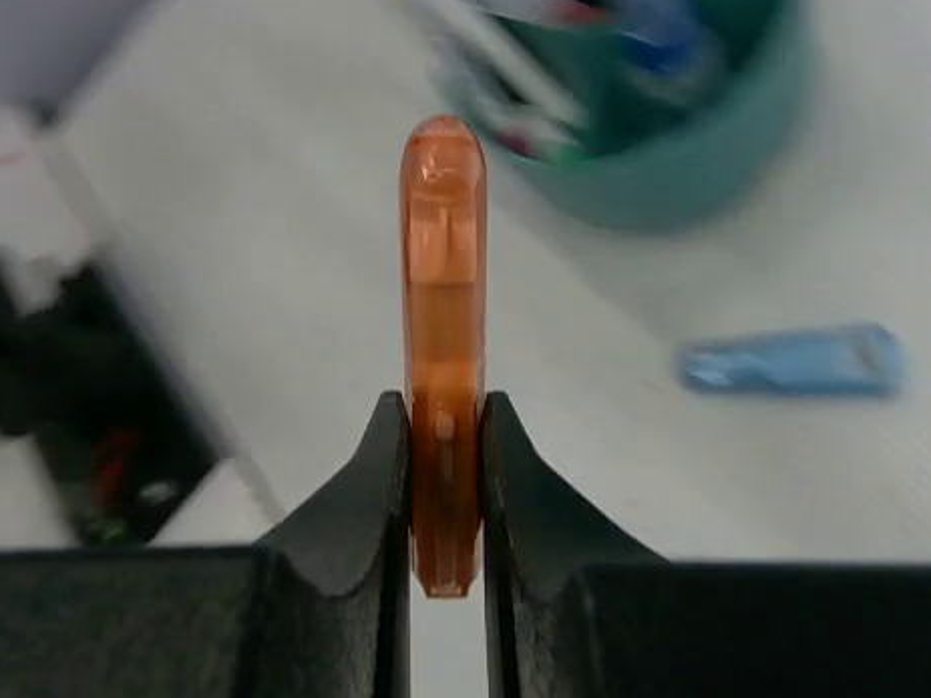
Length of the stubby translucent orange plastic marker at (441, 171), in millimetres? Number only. 70
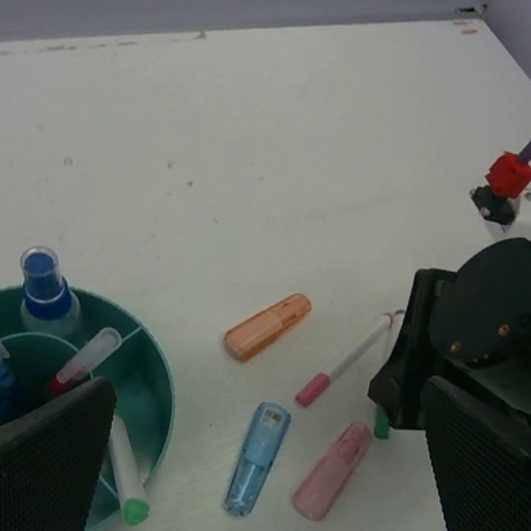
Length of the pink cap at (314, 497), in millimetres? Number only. 85
